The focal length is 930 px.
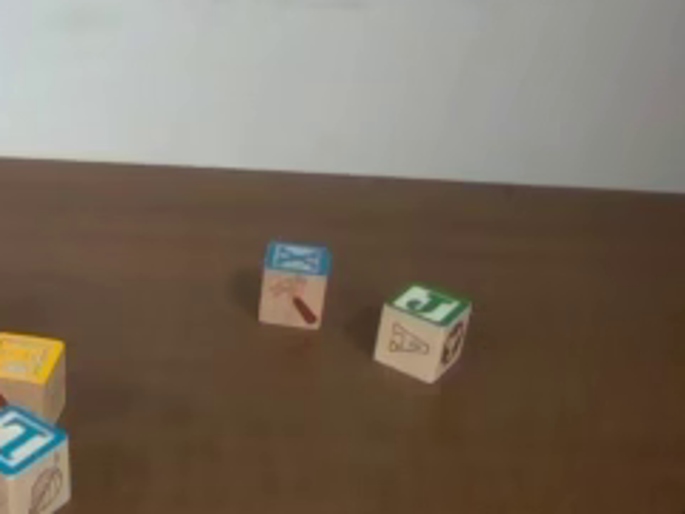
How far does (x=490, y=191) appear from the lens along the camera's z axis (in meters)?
0.651

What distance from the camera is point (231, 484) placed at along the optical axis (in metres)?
0.360

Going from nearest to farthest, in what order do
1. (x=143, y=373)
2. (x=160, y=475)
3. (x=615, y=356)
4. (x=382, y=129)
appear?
(x=160, y=475) → (x=143, y=373) → (x=615, y=356) → (x=382, y=129)

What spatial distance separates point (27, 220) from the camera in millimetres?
531

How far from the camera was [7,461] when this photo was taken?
305 mm

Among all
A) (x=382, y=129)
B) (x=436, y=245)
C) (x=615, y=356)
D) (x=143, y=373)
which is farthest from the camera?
(x=382, y=129)

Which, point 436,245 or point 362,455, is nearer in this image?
point 362,455

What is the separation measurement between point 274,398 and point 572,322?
175mm

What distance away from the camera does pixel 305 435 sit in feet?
1.295

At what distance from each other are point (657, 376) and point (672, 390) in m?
0.010

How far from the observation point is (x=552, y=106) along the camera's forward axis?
0.641 m

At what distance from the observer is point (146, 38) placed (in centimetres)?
58.2

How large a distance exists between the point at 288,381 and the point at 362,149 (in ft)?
0.828

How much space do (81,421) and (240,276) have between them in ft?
0.495

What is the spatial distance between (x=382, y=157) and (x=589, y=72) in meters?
0.135

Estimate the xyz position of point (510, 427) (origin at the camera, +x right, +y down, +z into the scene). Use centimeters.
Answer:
(6.8, 7.3, 42.2)

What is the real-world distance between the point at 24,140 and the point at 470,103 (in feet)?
0.970

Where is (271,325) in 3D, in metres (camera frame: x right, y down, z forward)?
(-0.036, 0.034, 0.466)

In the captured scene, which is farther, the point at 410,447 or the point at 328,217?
the point at 328,217

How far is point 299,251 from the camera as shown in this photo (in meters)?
0.468

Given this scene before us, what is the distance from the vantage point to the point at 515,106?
63.8 cm

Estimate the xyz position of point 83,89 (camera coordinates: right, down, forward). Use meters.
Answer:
(-0.170, -0.112, 0.593)

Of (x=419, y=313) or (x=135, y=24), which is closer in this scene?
(x=419, y=313)
